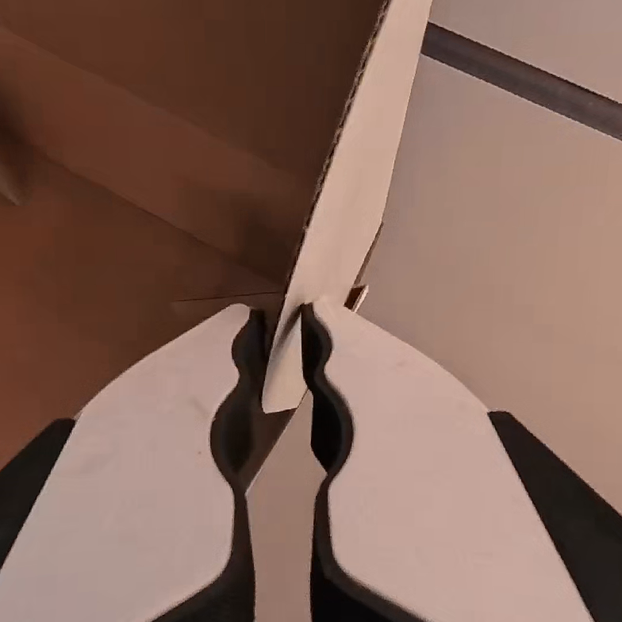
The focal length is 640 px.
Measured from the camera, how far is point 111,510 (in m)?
0.078

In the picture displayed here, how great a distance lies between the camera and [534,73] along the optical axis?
17.71 inches

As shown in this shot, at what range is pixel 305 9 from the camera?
17.9 centimetres

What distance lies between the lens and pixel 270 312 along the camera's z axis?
0.394 metres

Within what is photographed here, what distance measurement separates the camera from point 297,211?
340 mm

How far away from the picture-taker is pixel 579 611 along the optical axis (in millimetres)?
67

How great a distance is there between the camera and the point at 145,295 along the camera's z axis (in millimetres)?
414
